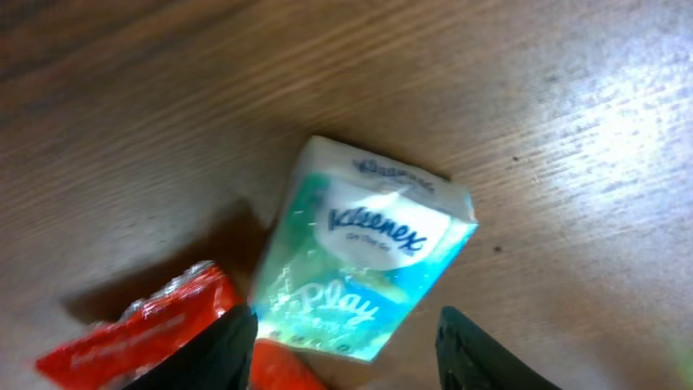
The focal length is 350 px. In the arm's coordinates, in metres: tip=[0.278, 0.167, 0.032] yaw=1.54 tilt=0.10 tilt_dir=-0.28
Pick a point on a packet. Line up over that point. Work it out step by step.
Packet: at (376, 226)
Where the gripper would land: (344, 285)
Error right in the image: about 0.008 m
Error up in the image: about 0.021 m
Image right, in the arm's axes = (cos(yaw), sin(yaw)) = (cos(1.54), sin(1.54)) = (0.031, 1.000)
Image up, in the arm's axes = (-sin(yaw), cos(yaw)) = (-1.000, 0.031)
Move = error right * image right + error up * image up = 0.008 * (0.031, 1.000) + 0.021 * (-1.000, 0.031) = (-0.021, 0.009) m
Goal = tip + move = (0.278, 0.167) + (-0.021, 0.009) = (0.257, 0.176) m
Length of the move = sqrt((-0.021)^2 + 0.009^2) = 0.023 m
Lined up before the move (within 0.02 m)? 0.023 >= 0.02, so no
